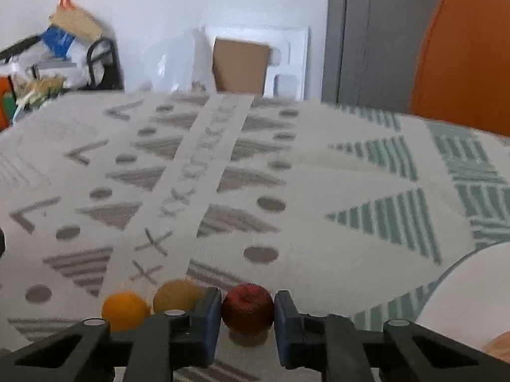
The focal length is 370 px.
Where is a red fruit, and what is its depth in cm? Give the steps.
Pixel: (246, 305)
Edges: (247, 283), (247, 336)
Span in the image = 336 - 283 = 53 px
Physical span ~ 1.8 cm
Depth = focal length * physical span / span in the image = 370 * 1.8 / 53 = 12.6 cm
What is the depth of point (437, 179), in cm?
26.1
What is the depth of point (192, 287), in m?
0.16
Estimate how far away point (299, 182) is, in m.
0.26
